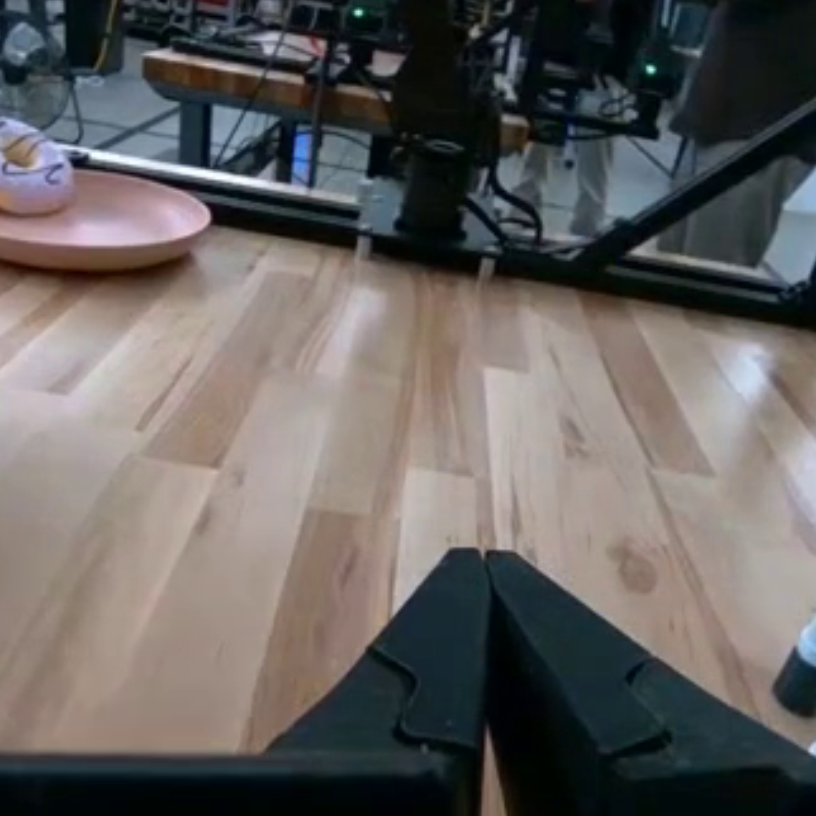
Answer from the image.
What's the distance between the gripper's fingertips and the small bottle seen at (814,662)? Around 24.6 centimeters to the small bottle seen at (814,662).
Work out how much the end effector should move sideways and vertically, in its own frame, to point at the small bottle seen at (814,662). Aligning the claw with the small bottle seen at (814,662) in the end effector's frame takes 13.6 centimeters right and 12.2 centimeters down.
